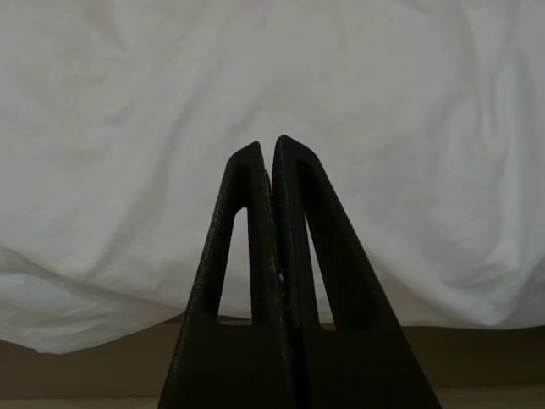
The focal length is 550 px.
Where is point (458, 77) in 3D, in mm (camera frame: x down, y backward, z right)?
(-92, -403, 132)

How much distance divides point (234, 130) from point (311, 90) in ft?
0.210

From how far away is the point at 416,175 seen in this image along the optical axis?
1.288 ft

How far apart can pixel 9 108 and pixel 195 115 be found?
14.3 cm

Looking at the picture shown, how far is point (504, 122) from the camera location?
0.394 m

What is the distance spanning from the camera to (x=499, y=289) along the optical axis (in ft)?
1.324

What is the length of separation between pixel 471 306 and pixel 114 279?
0.842ft

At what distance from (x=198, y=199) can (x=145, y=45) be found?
143mm

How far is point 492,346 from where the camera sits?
77.6 centimetres

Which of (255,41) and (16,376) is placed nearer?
(255,41)

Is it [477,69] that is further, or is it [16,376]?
[16,376]

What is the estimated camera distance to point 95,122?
15.64 inches

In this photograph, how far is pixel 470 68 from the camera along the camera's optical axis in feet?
1.336

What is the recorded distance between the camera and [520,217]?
0.390m

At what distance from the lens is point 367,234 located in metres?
0.394

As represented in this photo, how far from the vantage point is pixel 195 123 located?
396mm

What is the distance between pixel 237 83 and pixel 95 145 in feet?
0.376

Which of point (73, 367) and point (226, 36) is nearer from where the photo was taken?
point (226, 36)

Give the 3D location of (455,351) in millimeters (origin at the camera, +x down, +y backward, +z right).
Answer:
(201, -785, 249)

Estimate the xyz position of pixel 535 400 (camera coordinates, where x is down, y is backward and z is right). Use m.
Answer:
(0.282, -0.839, 0.378)

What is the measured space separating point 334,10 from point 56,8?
24.4cm
